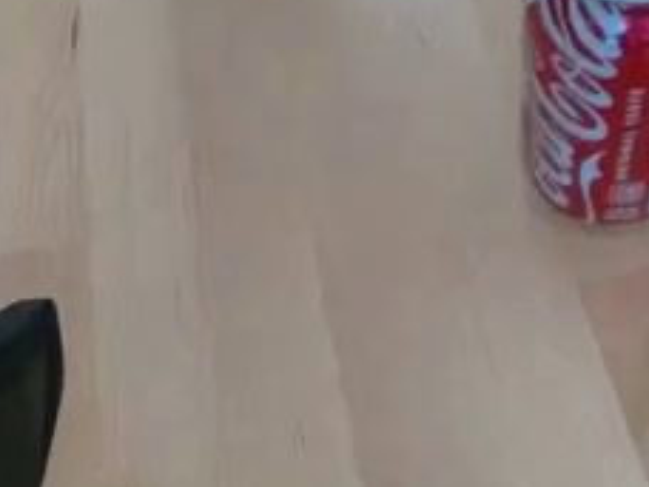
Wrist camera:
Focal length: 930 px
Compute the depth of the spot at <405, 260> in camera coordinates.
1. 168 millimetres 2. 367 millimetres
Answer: 2. 367 millimetres
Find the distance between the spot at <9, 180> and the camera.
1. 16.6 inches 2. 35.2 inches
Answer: 1. 16.6 inches
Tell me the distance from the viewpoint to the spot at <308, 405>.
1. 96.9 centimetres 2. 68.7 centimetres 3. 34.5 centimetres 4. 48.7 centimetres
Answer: 3. 34.5 centimetres
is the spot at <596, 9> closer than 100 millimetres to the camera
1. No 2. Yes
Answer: 1. No
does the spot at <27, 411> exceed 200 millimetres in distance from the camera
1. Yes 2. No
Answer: 2. No
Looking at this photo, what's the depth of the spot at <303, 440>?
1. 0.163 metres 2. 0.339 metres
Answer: 2. 0.339 metres
